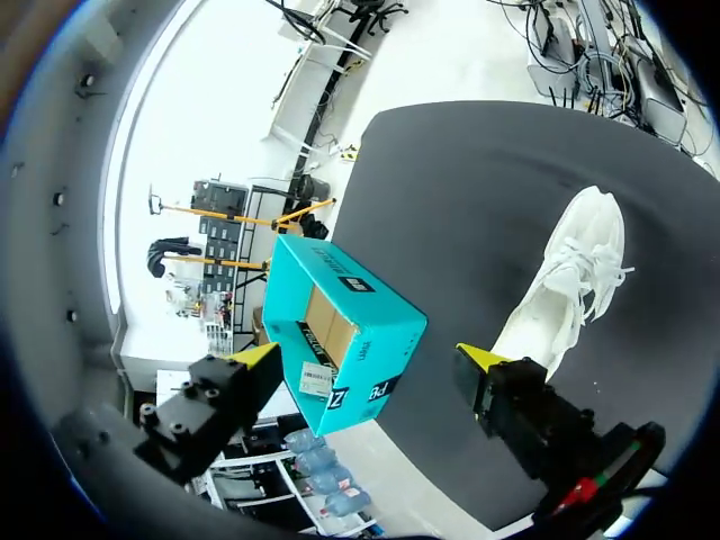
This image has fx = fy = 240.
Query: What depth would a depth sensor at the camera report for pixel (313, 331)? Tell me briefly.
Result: The distance from the camera to pixel (313, 331) is 27.6in.
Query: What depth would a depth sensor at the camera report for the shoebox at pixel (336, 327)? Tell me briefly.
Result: Measured from the camera, the shoebox at pixel (336, 327) is 23.7in away.
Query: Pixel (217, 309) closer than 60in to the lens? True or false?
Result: False.
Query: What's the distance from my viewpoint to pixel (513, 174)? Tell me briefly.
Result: From the viewpoint of this photo, pixel (513, 174) is 11.2in away.
